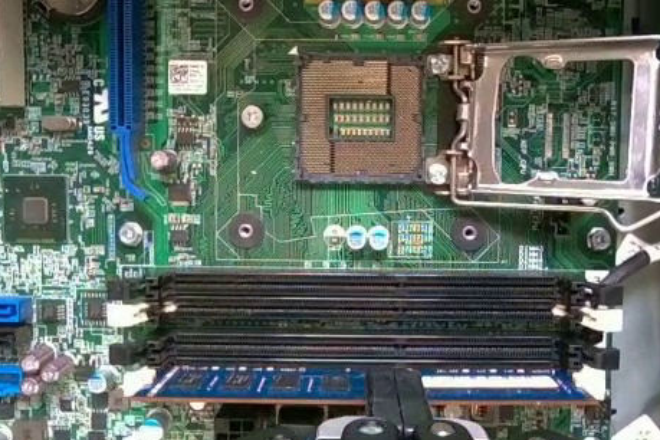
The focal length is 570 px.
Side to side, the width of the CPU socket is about 0.04 m.
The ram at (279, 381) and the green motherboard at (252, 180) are 0.07 m apart.
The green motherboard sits 0.19 m from the camera.
